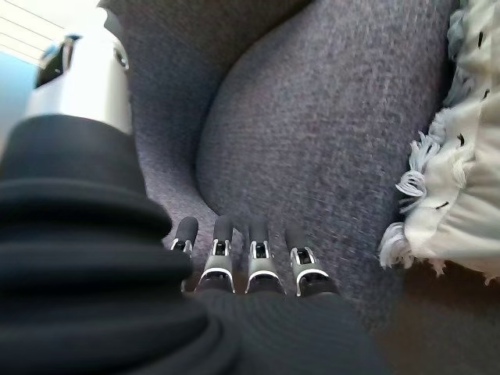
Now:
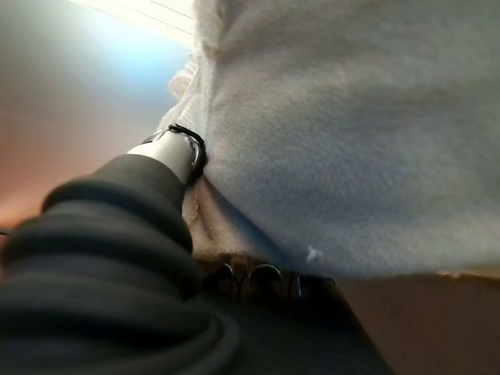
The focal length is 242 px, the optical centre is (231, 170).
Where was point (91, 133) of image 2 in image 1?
out of view
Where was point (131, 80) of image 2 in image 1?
out of view
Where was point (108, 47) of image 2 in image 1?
out of view
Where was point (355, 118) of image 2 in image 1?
out of view
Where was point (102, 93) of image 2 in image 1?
out of view
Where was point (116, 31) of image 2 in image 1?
out of view
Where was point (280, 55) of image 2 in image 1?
out of view
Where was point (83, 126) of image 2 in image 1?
out of view
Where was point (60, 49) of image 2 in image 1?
out of view
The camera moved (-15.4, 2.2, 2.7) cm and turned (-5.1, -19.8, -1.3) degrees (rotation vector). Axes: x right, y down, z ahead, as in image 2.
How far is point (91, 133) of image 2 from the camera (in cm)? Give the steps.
Same point in image 1: out of view, so can't triangulate
Depth by eye: about 81.9 cm
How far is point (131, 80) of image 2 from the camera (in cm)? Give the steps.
Same point in image 1: out of view, so can't triangulate
Depth by eye: about 80.8 cm
